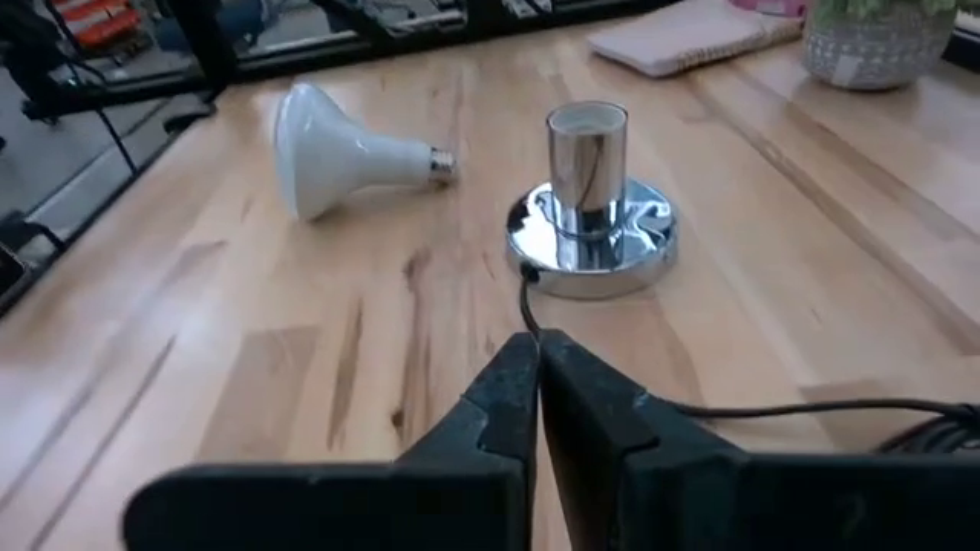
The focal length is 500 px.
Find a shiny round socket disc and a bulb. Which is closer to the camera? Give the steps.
Shiny round socket disc: pixel (597, 267), depth ≈ 25.7 cm
Bulb: pixel (334, 159), depth ≈ 33.1 cm
Depths: 25.7 < 33.1
Closer to the camera: shiny round socket disc
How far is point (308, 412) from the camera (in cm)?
23.1
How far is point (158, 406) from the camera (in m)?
0.247
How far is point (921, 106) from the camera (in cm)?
36.2
